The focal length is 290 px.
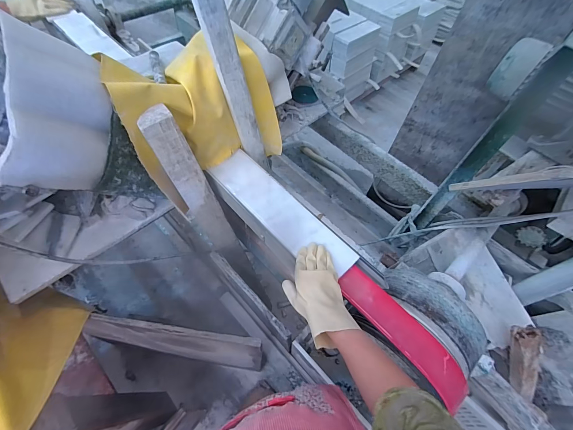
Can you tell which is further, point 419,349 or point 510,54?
point 510,54

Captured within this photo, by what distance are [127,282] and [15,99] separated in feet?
3.582

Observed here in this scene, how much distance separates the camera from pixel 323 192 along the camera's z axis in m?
1.690

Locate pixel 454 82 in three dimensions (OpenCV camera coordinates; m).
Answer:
(0.593, -0.467, 1.014)

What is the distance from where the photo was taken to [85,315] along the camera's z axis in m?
0.656

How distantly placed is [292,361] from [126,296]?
0.801 metres

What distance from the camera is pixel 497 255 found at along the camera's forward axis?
35.78 inches

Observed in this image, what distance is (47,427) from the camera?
1.530 ft

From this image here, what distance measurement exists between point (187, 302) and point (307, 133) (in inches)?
51.40

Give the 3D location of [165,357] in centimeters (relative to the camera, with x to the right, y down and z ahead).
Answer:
(-49.4, 58.2, 117.2)

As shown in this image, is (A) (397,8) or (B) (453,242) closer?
(B) (453,242)

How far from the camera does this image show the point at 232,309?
111.2 centimetres

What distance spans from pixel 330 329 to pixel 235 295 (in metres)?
0.707

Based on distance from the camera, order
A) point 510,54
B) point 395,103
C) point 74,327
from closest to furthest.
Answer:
1. point 74,327
2. point 510,54
3. point 395,103

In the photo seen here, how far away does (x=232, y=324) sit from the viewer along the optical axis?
1.295 m

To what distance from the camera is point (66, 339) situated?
0.599m

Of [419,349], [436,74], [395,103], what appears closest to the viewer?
[419,349]

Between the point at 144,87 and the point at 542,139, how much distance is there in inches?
39.64

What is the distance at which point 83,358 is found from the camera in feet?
2.878

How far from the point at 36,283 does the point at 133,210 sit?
0.779 ft

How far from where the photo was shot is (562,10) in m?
0.750

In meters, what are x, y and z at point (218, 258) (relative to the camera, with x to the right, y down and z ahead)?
(-0.182, 0.118, 0.772)

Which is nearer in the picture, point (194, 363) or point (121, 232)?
point (121, 232)
